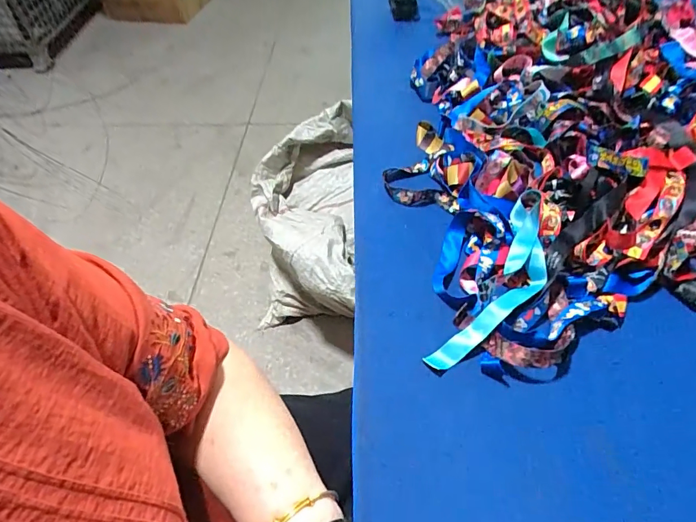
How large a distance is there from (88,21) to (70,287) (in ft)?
7.69

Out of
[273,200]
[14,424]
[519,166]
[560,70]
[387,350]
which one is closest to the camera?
[14,424]

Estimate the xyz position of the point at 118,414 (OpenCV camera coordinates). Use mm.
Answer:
(-132, 88, 247)

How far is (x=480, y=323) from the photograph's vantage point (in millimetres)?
409

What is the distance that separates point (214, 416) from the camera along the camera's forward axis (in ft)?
1.12

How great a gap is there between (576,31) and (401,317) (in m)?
0.48

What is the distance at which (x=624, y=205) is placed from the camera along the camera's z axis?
45.5 cm

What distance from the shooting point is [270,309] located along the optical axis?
1253 mm

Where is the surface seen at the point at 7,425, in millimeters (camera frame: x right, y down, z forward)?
(-153, 74, 193)

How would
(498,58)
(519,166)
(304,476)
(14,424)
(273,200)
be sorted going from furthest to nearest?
(273,200) > (498,58) > (519,166) > (304,476) > (14,424)

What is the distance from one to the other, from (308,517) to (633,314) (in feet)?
1.19

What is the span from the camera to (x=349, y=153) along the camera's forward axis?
3.985 ft

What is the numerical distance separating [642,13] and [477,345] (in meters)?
0.58

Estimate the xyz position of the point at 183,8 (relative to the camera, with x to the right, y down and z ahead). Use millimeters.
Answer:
(-846, -1295, 2203)

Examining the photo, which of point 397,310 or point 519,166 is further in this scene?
point 519,166

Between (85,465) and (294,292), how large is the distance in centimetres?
100.7

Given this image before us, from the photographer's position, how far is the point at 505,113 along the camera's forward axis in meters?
0.57

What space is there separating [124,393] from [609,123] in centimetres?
56.4

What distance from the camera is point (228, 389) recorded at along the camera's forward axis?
1.164 feet

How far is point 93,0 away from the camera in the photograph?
79.82 inches

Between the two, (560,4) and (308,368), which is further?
(308,368)

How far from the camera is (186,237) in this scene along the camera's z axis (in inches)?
59.35

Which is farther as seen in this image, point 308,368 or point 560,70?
point 308,368
